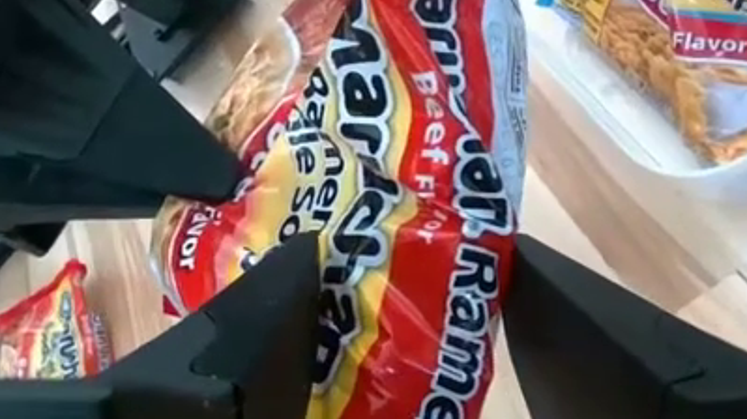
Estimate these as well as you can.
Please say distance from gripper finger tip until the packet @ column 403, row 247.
about 0.016 m

